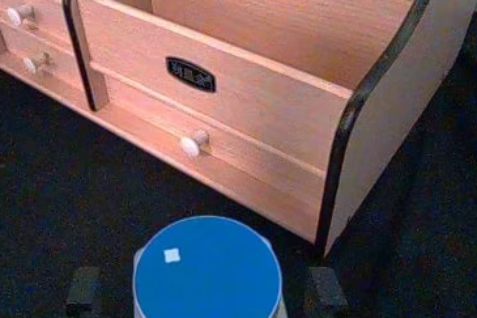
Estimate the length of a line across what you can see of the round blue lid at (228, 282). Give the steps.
Physical span ≈ 5.2 cm
Endpoints: (133, 282), (280, 282)
Apparent span = 280 - 133 = 147 px
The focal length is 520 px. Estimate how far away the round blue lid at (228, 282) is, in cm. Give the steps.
Depth = focal length × physical span / apparent span = 520 × 5.2 / 147 = 18.4 cm
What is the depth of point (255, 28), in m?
0.286
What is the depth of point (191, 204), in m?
0.283
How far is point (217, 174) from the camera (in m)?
0.285
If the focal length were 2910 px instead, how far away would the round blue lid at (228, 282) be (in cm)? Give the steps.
Depth = focal length × physical span / apparent span = 2910 × 5.2 / 147 = 102.9 cm
